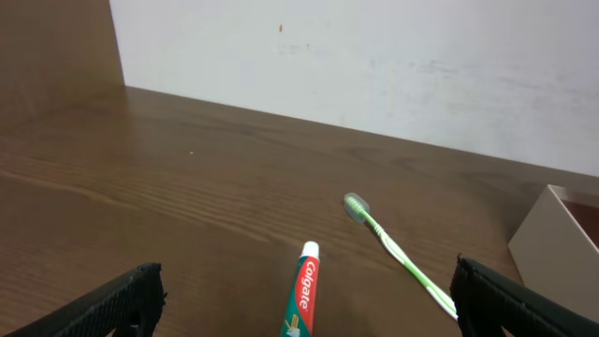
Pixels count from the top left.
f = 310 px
The z-distance from the camera to the spot at pixel x=142, y=271 is 0.088 m.
The z-distance from the camera to the spot at pixel x=370, y=113 is 0.594 m.
The z-distance from the camera to the spot at pixel x=337, y=41 is 0.541 m.
The z-distance from the camera to the spot at pixel x=471, y=227 is 0.389 m.
The z-distance from the camera to the spot at pixel x=525, y=177 is 0.525 m.
The z-distance from the camera to the spot at pixel x=398, y=279 is 0.306 m.
The distance from the camera to the spot at pixel x=268, y=203 is 0.387 m.
The distance separating the spot at pixel x=398, y=279 and the spot at pixel x=142, y=271 is roughly 0.274 m.
